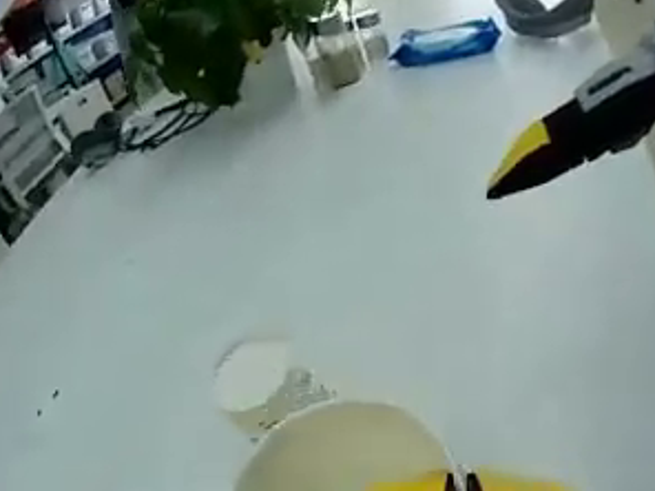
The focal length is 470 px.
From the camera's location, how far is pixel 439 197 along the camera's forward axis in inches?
17.27

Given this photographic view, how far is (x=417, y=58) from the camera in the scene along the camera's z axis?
27.96 inches

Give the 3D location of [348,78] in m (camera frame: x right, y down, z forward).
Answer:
(0.026, -0.280, 0.759)

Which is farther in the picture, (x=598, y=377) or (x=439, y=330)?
(x=439, y=330)

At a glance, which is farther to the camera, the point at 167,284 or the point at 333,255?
the point at 167,284

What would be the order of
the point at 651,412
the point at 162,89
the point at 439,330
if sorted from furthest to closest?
the point at 162,89 > the point at 439,330 > the point at 651,412

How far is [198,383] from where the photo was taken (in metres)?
0.383

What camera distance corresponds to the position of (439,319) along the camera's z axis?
1.094ft

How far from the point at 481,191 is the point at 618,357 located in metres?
0.218

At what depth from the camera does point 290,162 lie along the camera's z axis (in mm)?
614

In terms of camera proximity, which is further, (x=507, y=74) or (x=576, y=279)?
(x=507, y=74)

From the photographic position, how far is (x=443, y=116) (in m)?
0.560

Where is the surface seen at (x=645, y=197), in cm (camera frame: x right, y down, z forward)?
(26.9, -4.3, 33.4)

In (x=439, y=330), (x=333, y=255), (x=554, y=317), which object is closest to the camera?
(x=554, y=317)

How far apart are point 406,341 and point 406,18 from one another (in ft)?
2.914

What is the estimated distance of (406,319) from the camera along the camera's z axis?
34.6 centimetres

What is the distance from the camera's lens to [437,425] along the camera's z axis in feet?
0.896

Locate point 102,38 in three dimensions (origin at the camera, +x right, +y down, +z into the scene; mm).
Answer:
(-2846, -2370, 4774)

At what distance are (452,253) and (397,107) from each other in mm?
315

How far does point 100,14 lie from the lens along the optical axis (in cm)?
472.3

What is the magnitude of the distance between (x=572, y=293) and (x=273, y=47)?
640mm

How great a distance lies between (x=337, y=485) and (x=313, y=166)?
47.8cm

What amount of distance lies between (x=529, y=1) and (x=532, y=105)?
32.3cm
